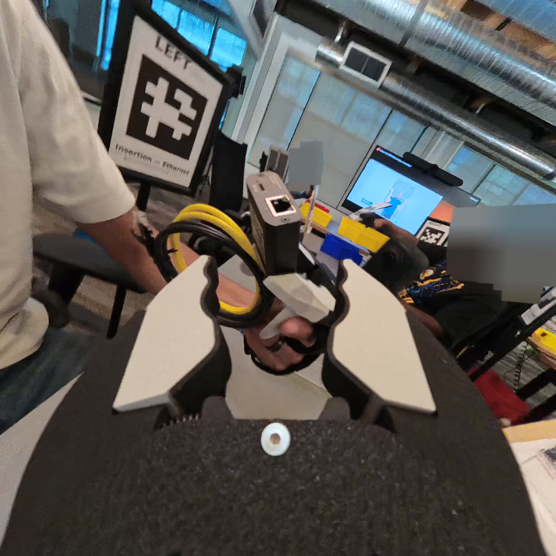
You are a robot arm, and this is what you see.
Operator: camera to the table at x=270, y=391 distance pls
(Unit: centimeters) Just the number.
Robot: 40.2
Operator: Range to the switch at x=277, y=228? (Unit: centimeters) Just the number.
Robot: 12.4
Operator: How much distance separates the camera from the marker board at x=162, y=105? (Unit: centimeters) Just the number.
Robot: 50.9
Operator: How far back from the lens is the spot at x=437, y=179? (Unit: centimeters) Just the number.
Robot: 339.0
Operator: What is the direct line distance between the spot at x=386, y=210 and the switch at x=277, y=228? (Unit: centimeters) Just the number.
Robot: 403.2
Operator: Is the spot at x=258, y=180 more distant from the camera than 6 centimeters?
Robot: yep
